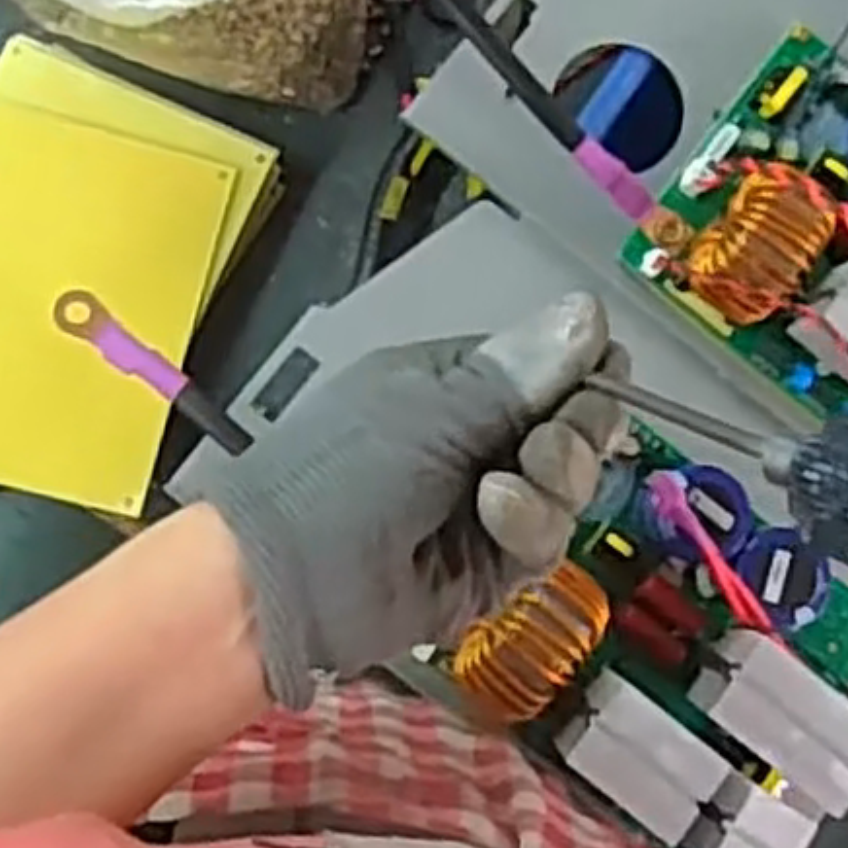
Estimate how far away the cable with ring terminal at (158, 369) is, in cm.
51.0
